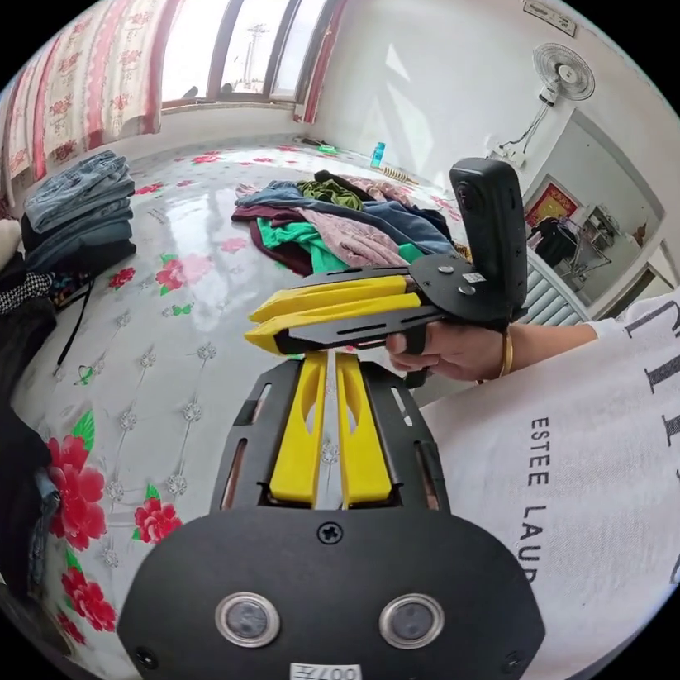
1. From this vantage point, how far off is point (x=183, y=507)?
22.3 centimeters
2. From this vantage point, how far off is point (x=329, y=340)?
10.9 centimeters
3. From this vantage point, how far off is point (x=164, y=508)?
21.2 centimeters
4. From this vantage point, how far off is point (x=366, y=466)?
6.6 centimeters
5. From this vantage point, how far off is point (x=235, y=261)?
54.0 centimeters
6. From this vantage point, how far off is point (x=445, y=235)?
71.3 centimeters
